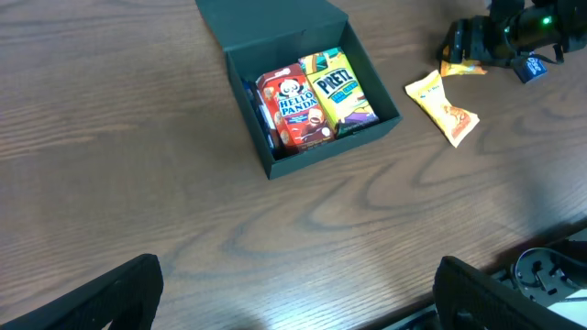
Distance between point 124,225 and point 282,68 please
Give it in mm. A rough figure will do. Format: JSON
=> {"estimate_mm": 321}
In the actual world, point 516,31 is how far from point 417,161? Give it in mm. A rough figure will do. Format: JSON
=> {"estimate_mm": 219}
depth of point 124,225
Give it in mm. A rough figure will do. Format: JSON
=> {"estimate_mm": 407}
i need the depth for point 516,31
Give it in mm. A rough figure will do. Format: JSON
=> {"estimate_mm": 395}
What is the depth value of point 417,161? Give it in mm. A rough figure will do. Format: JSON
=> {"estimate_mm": 488}
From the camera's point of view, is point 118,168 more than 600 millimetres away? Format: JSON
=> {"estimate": false}
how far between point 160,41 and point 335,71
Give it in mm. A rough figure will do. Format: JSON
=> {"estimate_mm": 298}
